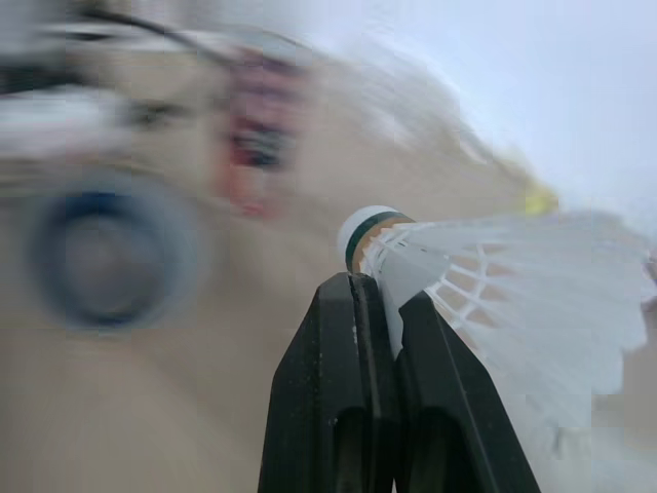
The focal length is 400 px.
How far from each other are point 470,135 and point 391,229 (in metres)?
0.655

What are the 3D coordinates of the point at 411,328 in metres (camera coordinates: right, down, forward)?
(0.013, 0.013, 0.067)

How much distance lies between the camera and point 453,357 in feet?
0.209

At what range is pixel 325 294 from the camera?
74mm

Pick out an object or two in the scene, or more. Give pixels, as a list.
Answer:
- white shuttlecock (494,278)

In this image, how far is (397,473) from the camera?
0.062 metres

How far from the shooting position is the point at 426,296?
74 millimetres

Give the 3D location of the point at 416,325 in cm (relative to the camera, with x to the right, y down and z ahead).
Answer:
(1.4, 1.3, 6.7)

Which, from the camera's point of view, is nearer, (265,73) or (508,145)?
(265,73)

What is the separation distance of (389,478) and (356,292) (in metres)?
0.031

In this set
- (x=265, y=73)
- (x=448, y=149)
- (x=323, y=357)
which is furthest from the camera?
(x=448, y=149)

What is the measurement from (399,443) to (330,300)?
2.6 centimetres

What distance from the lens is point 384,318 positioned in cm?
7.2

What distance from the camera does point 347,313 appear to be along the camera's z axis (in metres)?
0.069

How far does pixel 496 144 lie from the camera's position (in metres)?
0.677

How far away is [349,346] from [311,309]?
0.012 m

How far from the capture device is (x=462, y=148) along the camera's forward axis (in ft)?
2.177

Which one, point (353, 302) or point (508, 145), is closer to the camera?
point (353, 302)
